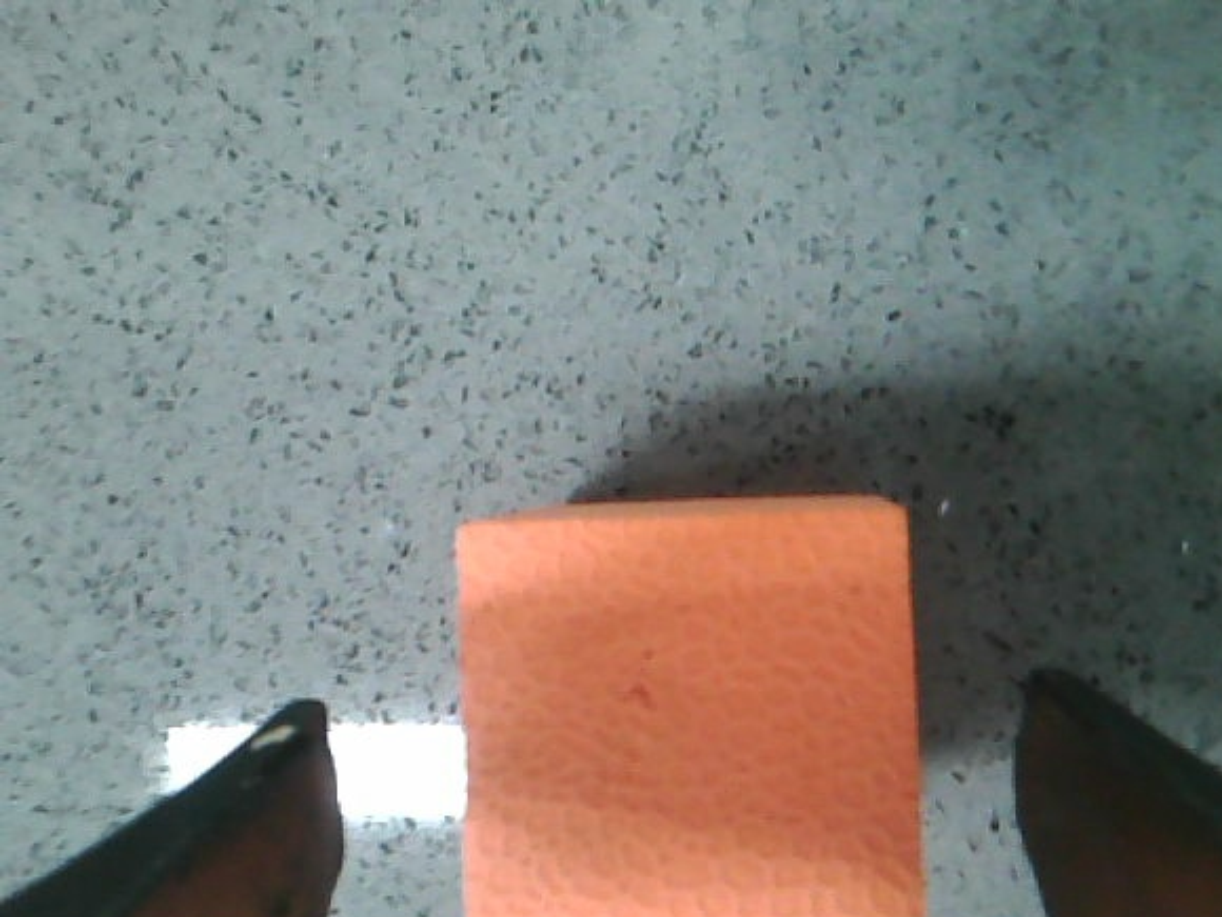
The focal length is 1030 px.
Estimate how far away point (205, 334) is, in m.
0.203
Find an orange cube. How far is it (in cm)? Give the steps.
Position in the image: (690, 686)
Edges: (468, 749), (917, 739)
Size in the image = √((917 - 468)² + (749 - 739)²) = 449 px
Real size ≈ 5.7 cm
Depth = focal length · real size / size in the image = 1030 · 5.7 / 449 = 13.1 cm
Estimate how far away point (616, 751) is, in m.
0.131
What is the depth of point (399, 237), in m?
0.199
